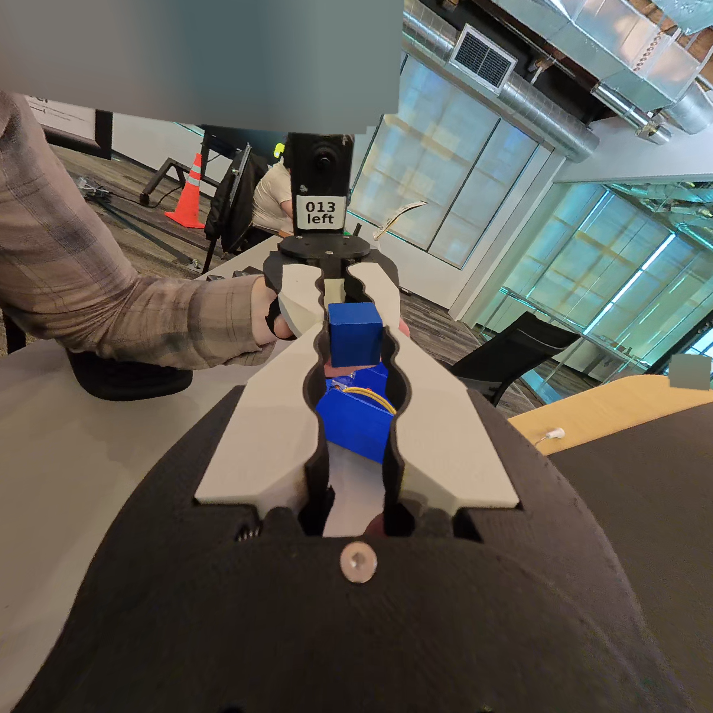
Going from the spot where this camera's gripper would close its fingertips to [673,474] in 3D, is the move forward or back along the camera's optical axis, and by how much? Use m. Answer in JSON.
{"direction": "forward", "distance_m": 0.087}

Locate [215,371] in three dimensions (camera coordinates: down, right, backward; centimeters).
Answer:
(2.5, -23.1, -48.9)

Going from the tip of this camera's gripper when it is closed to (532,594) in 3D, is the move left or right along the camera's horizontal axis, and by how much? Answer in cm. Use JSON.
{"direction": "right", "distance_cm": 2.7}

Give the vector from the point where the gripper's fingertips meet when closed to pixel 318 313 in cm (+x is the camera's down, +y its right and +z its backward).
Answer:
(-0.8, -2.1, -0.9)

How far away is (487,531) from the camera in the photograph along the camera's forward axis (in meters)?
0.058

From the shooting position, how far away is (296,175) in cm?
21.7

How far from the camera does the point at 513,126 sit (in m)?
4.302

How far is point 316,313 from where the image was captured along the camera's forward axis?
162mm

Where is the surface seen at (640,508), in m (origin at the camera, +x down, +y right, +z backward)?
(0.117, 0.218, -0.229)

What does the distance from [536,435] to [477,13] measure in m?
5.080

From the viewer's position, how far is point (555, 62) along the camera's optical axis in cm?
310.7

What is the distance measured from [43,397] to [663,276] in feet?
23.536

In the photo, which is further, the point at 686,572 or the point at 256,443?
the point at 686,572

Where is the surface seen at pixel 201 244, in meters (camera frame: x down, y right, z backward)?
(-1.112, -1.545, -2.981)

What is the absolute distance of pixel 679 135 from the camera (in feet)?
9.329

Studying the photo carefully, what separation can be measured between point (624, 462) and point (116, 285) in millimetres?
538

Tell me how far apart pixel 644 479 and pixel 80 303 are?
556mm

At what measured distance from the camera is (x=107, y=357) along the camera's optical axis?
378 millimetres

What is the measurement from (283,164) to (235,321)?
2076 mm

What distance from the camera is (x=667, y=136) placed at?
9.476 feet

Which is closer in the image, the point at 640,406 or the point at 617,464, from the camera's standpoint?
the point at 617,464

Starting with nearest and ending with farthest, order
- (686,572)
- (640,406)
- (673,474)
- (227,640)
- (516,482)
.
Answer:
(227,640) < (516,482) < (686,572) < (673,474) < (640,406)

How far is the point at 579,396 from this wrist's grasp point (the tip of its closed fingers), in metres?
0.301

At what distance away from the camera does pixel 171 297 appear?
1.130 feet

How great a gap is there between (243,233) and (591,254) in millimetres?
5477

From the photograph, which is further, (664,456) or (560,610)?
(664,456)

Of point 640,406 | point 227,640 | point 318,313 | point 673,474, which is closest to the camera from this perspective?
point 227,640
